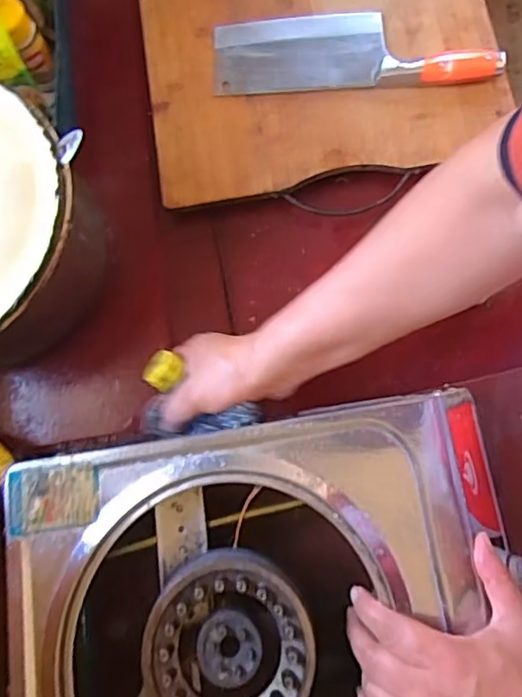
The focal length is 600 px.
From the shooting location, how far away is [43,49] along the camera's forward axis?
56.0cm

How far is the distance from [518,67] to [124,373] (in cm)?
113.7

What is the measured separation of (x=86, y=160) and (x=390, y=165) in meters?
0.318

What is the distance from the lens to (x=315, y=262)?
1.997 ft

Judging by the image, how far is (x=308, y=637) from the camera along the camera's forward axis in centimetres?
44.4

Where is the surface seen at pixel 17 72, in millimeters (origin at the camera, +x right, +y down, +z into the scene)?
(-209, -239, 484)

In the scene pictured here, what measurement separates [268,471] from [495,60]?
17.31 inches

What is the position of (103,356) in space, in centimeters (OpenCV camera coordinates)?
(-15.3, 0.1, 59.7)

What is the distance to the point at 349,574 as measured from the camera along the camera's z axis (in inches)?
21.03

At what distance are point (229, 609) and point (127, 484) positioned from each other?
0.367ft

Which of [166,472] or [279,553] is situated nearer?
[166,472]

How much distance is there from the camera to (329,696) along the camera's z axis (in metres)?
0.549

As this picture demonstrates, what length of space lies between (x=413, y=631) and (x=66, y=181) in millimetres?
395

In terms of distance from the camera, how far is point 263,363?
457mm

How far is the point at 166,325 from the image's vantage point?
0.608 metres

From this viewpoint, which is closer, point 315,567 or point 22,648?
point 22,648

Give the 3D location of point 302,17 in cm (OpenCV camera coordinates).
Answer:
(4.4, -35.1, 57.6)

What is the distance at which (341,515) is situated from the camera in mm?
454

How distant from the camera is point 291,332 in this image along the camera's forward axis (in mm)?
439

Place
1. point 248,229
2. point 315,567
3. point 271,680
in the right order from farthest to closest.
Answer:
point 248,229, point 315,567, point 271,680

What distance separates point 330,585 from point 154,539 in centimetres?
14.7

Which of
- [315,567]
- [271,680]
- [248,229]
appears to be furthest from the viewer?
[248,229]
